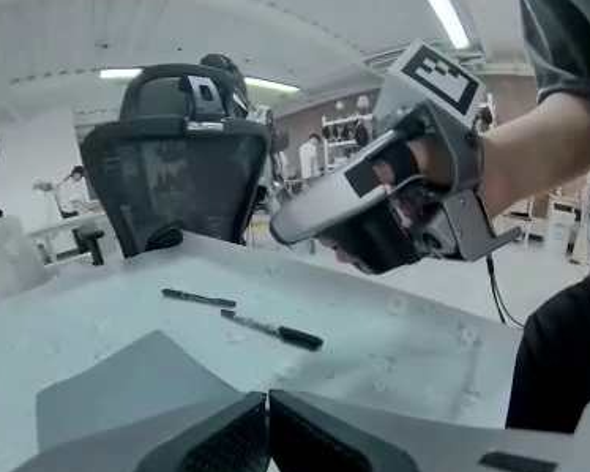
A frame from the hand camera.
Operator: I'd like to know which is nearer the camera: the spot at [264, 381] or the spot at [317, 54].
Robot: spot at [264, 381]
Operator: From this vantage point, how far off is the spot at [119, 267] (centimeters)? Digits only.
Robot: 47.9
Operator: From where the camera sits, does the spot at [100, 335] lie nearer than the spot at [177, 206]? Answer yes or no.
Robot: yes
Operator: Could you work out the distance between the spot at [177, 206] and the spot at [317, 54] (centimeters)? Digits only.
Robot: 434.0
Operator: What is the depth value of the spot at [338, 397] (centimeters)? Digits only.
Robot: 16.3
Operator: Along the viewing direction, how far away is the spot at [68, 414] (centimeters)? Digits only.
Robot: 11.1
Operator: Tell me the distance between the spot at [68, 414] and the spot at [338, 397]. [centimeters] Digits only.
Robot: 23.1
